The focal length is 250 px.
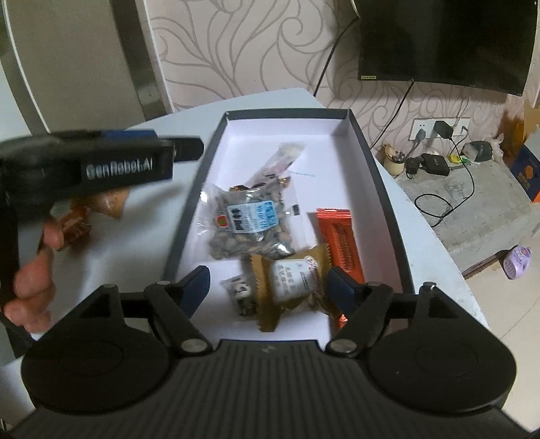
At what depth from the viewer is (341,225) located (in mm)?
219

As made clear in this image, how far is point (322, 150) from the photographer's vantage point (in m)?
0.315

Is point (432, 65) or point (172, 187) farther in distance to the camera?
point (432, 65)

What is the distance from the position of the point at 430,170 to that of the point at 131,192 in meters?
0.933

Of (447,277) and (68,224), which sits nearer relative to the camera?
(447,277)

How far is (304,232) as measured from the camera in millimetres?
217

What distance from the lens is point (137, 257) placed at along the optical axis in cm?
23.0

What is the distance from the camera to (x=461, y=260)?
2.092ft

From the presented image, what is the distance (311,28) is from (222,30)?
0.206m

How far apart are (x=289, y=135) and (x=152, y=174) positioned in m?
0.252

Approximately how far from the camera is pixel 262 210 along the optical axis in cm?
21.9

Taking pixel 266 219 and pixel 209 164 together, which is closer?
pixel 266 219

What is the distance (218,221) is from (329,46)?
547 millimetres

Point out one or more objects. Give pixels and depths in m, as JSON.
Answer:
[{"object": "dark-rimmed box", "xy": [378, 176], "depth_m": 0.222}]

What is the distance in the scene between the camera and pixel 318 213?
8.90 inches

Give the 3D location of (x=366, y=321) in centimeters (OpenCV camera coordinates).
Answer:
(2.9, 3.3, 6.6)

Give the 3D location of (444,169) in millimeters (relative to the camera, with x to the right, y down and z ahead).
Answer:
(668, -162, 780)

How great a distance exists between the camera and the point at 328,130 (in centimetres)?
33.4
